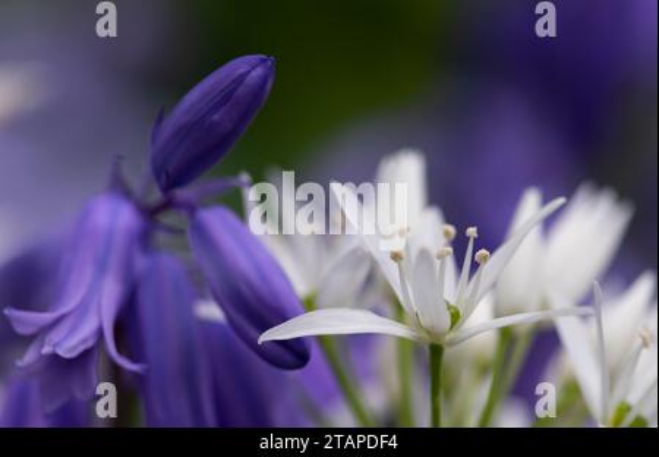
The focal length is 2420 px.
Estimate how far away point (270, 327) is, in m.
0.171
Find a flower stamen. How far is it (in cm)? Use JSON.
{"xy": [466, 262], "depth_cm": 17.3}
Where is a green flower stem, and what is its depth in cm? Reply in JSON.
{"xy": [341, 375], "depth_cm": 18.1}
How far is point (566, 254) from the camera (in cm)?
18.8
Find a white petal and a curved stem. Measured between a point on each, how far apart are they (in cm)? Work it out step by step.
White petal: at (337, 325), depth ≈ 16.8 cm
Curved stem: at (435, 384), depth ≈ 17.1 cm
Offset across the image ≈ 0.8 cm
Depth offset = 17.1 - 16.8 = 0.3 cm
Straight-line distance = √(offset across the image² + depth offset²) = √(0.8² + 0.3²) = 0.9 cm
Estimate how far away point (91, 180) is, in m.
0.221
